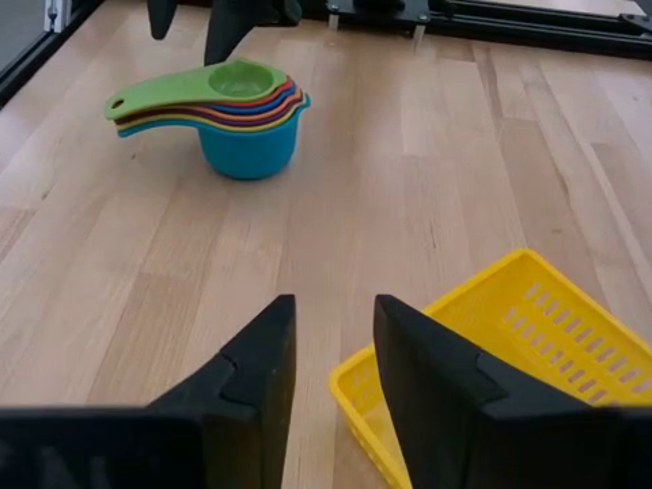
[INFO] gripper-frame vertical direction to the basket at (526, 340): Down
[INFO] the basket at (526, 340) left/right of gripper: Right
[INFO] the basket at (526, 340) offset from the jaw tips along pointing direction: 0.137 metres
